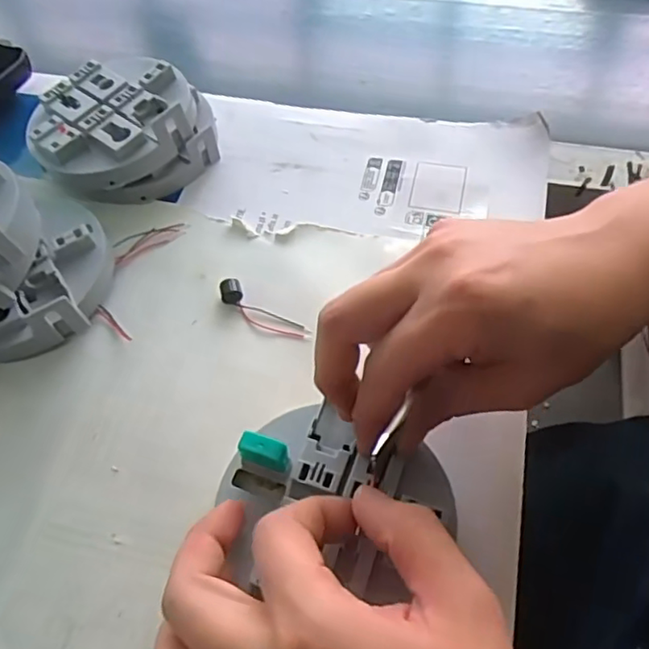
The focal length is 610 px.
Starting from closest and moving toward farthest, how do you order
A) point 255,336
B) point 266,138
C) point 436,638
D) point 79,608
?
point 436,638 → point 79,608 → point 255,336 → point 266,138

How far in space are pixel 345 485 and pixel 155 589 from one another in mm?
94

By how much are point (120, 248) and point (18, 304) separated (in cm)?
7.0

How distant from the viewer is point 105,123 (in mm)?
364

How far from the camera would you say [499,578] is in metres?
0.262

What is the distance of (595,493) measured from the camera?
15.19 inches

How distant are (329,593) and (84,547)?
5.44 inches

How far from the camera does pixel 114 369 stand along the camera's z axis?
317 millimetres

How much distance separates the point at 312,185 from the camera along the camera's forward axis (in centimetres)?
38.4

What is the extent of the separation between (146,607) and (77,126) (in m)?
0.270

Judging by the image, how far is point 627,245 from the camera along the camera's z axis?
0.232 meters

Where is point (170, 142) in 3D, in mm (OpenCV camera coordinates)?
(-93, -109, 366)

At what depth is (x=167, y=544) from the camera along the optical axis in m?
0.274

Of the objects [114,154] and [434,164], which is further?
[434,164]

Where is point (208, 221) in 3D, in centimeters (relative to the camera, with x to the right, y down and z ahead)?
(-7.1, -6.3, 37.2)

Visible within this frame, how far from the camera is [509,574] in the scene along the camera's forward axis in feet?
0.864

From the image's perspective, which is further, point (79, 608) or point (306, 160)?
point (306, 160)

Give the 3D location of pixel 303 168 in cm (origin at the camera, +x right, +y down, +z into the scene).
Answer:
(-1.4, -10.0, 39.3)

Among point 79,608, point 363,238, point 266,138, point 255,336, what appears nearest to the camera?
point 79,608

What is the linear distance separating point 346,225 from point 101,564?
223mm

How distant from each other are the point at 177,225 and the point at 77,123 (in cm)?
8.5

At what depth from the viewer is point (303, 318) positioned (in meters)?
0.332
